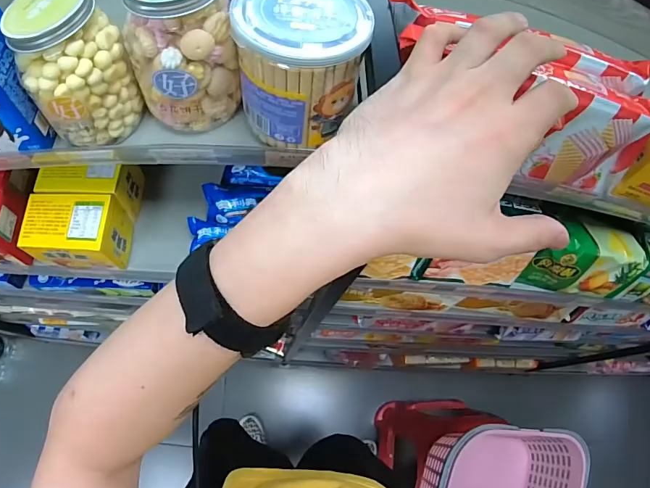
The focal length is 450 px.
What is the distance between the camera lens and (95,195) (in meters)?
0.430

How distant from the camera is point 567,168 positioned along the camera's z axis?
0.341 meters

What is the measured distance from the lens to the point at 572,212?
49.1cm

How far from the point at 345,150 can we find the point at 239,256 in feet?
0.231

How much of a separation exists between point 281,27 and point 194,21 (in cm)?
6.6

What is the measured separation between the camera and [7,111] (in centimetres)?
25.9

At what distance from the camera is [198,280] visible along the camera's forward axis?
21.5 cm

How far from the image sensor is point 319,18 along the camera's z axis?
0.249 metres

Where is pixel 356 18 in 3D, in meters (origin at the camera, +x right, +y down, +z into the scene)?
(0.027, -0.140, 0.254)

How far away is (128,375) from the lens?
0.228 meters

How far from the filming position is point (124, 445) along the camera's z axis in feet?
0.787

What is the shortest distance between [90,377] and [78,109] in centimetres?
18.5

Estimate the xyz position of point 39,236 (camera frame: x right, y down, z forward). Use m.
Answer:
(-0.301, -0.015, 0.405)

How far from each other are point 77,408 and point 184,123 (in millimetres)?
226

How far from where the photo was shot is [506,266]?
47.4cm

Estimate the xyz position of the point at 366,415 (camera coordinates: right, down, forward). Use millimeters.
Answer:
(183, 651, 1645)
